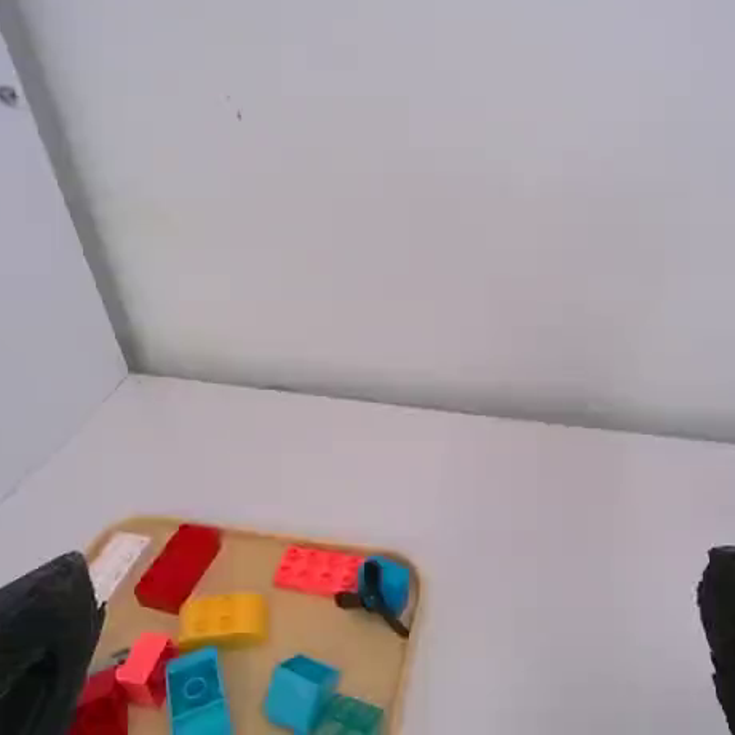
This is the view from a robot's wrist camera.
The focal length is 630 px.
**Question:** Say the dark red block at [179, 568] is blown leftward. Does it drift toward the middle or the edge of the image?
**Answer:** the edge

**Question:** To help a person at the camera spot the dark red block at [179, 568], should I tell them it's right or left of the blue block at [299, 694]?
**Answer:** left

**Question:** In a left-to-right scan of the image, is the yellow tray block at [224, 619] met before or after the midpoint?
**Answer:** before

